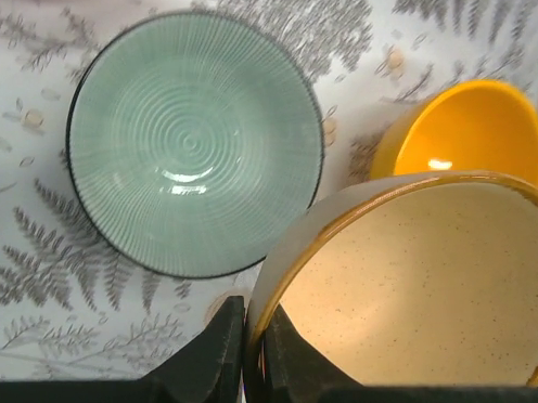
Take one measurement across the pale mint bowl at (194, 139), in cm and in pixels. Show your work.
True size ≈ 11.0 cm
Edge pixels: (106, 239), (279, 46)
Size in pixels = sqrt((279 - 106)^2 + (239 - 46)^2) = 259 px
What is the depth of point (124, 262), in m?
0.240
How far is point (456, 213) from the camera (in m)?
0.139
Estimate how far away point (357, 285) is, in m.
0.177
